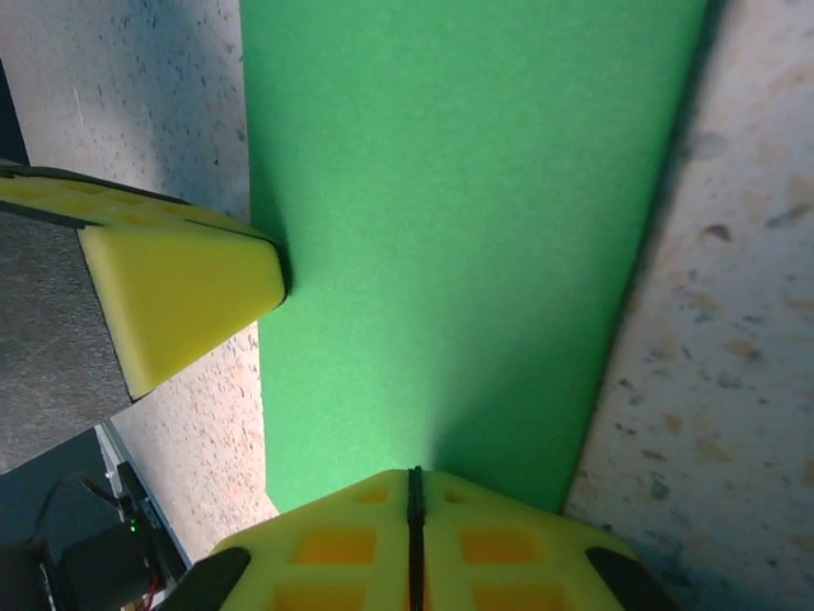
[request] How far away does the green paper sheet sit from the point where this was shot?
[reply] Depth: 7.2 centimetres.
